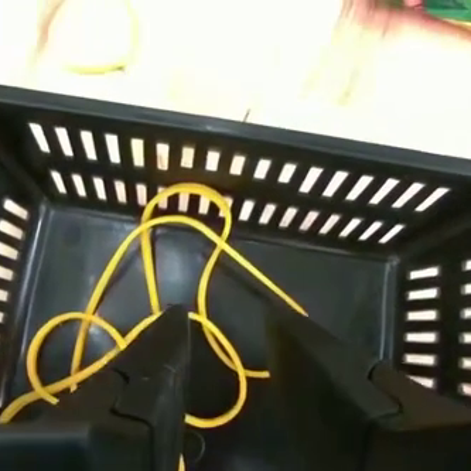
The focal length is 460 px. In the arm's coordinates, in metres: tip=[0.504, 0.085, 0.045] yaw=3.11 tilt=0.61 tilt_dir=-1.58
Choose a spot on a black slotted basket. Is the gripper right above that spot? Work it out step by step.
Black slotted basket: at (391, 232)
Where the gripper would land: (227, 340)
Gap right in the picture ≈ 0.053 m
Gap up in the picture ≈ 0.034 m
Picture right, in the arm's axes = (cos(yaw), sin(yaw)) = (cos(3.11), sin(3.11)) = (-1.000, 0.032)
Picture up, in the arm's axes = (-sin(yaw), cos(yaw)) = (-0.032, -1.000)
Move = gap right × picture right + gap up × picture up = 0.053 × (-1.000, 0.032) + 0.034 × (-0.032, -1.000) = (-0.054, -0.032) m
Target = tip + move = (0.504, 0.085) + (-0.054, -0.032) = (0.450, 0.053) m
Distance to move = √((-0.054)² + (-0.032)²) = 0.063 m
Lined up (within 0.02 m)? 0.063 ≥ 0.02, so no
